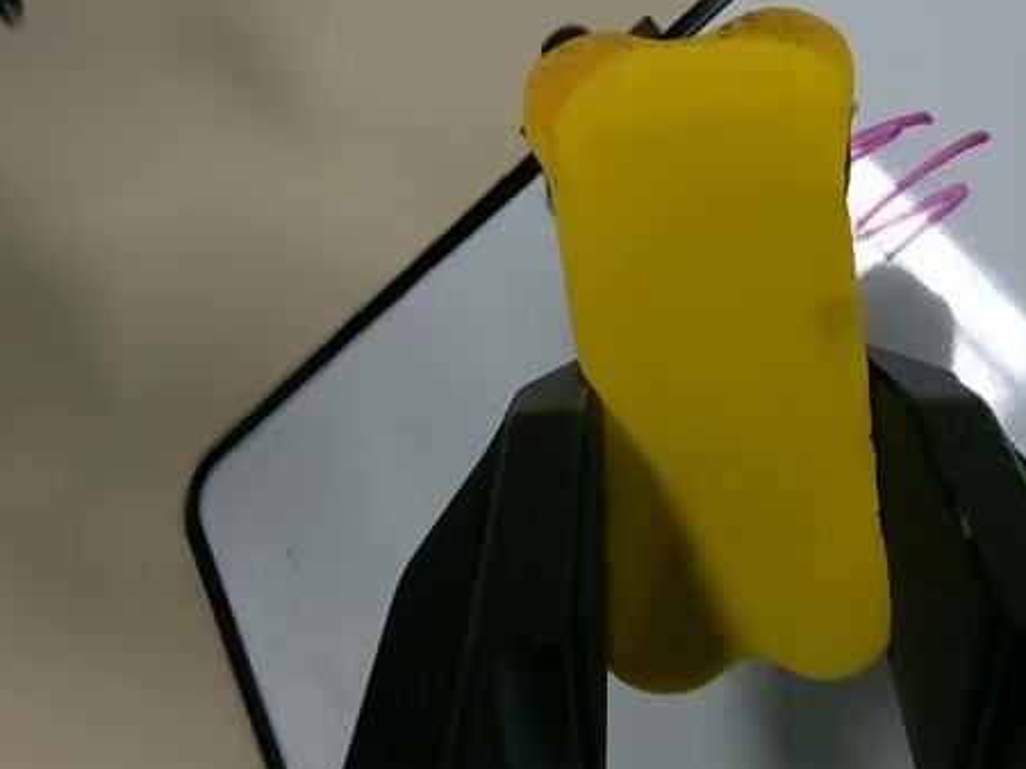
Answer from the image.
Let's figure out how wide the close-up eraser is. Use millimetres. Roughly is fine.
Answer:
About 26 mm.
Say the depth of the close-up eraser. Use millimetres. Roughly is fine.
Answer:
About 84 mm.
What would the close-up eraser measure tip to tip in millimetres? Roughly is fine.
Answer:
About 60 mm.
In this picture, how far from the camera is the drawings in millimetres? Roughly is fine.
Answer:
About 144 mm.
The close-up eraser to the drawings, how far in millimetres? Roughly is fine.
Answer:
About 75 mm.
